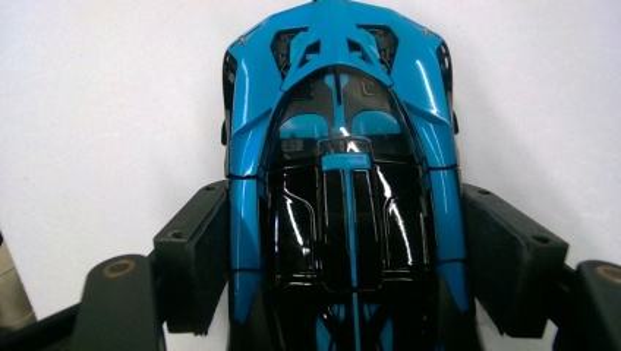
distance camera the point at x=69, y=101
4.6 in.
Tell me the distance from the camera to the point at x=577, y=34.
4.5 in.
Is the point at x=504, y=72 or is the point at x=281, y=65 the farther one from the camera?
The point at x=504, y=72.
